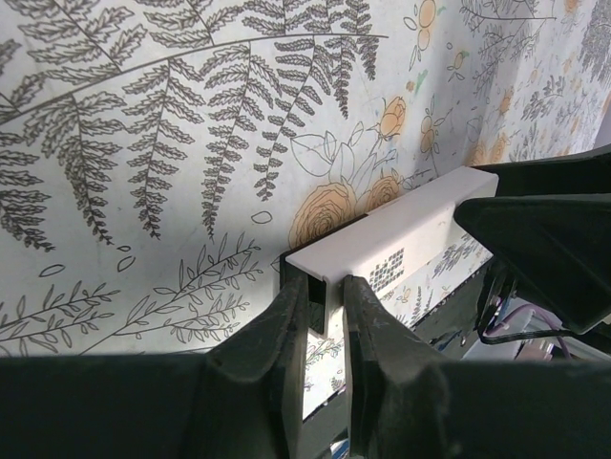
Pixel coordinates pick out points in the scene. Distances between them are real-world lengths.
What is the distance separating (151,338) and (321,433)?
155 mm

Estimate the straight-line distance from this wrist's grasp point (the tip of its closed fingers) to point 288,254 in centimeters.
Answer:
2.1

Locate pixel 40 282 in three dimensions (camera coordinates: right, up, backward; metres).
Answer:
(-0.060, -0.012, -0.098)

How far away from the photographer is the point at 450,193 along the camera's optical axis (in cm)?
20.2

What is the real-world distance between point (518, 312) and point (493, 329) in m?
0.055

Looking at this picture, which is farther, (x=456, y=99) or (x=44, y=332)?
(x=456, y=99)

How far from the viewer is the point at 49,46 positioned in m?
0.082

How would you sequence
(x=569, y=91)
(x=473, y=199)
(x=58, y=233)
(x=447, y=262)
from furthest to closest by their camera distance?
(x=569, y=91)
(x=447, y=262)
(x=473, y=199)
(x=58, y=233)

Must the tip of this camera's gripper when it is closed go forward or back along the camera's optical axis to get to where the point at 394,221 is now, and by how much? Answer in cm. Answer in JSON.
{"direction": "forward", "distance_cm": 2.8}

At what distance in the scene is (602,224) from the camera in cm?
16.9

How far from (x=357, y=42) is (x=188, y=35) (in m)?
0.066

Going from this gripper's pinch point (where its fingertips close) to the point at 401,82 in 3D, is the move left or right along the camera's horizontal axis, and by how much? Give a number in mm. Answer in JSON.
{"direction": "right", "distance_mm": 32}

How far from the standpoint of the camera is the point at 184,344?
0.449 ft

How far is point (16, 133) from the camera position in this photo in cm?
8.4

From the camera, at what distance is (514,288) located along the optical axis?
43.4cm

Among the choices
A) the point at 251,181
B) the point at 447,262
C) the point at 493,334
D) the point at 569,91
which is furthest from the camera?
the point at 493,334

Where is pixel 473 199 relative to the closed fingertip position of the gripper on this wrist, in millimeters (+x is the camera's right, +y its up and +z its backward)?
(73, 35, -46)

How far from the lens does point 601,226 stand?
0.169 metres

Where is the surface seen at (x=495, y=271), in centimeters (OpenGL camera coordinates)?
(18.6, -4.1, -38.8)

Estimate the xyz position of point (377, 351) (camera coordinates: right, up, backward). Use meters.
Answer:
(0.014, -0.023, -0.077)

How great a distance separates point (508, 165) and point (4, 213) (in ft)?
0.779

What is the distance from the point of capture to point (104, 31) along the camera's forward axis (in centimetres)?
8.8

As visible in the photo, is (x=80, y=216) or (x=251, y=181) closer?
(x=80, y=216)

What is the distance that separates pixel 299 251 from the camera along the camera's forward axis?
155 millimetres

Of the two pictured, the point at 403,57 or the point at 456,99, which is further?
the point at 456,99

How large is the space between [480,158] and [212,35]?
0.717ft
